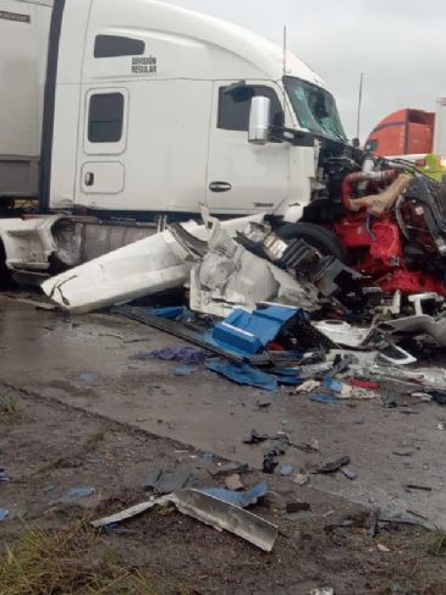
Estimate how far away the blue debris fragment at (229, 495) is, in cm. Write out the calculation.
Opposite edges: (199, 491), (267, 484)
Actual size ~ 30.0 cm
Size in the image = sqrt((267 - 199)**2 + (491 - 484)**2) = 68 px
Focal length ~ 840 px
Distance from the camera = focal length * actual size / size in the image = 840 * 30.0 / 68 = 370.6 cm
